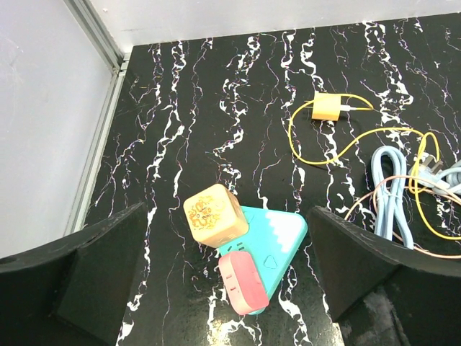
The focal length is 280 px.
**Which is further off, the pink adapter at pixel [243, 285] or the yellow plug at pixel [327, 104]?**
yellow plug

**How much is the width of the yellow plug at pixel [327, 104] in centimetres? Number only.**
4.2

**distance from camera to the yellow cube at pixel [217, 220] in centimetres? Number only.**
32.0

